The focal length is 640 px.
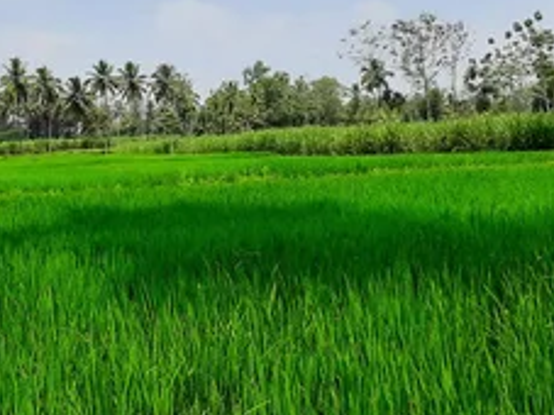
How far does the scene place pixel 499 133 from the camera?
26.4 meters

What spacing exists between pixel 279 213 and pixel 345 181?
16.2 feet

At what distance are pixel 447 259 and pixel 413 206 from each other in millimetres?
2575

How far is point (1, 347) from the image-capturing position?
1934mm

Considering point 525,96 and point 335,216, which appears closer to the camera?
point 335,216

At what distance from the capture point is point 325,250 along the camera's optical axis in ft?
12.0

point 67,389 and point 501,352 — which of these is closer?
point 67,389

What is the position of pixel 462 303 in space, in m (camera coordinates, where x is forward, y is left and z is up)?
(2.48, -0.65, -0.33)

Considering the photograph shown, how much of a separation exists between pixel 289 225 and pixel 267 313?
232 cm

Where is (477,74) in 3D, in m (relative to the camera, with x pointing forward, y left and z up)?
(69.64, -20.49, 14.24)

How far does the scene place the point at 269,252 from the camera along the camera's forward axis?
3.70 meters

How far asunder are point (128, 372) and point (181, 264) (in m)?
1.62

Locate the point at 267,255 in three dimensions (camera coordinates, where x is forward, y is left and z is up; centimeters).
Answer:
(364, 8, -25)

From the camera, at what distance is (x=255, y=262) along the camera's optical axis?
3.49 meters

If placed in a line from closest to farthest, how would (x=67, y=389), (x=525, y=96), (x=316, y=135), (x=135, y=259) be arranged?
(x=67, y=389) → (x=135, y=259) → (x=316, y=135) → (x=525, y=96)

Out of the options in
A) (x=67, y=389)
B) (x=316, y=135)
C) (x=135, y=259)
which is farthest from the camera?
(x=316, y=135)

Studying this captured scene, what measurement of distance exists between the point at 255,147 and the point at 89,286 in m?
36.6

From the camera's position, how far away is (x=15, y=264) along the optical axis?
324cm

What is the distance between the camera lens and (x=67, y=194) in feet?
32.5

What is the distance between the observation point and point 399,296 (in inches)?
101

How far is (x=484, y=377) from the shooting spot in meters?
1.76

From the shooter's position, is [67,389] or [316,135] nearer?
[67,389]

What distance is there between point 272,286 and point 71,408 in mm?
1268
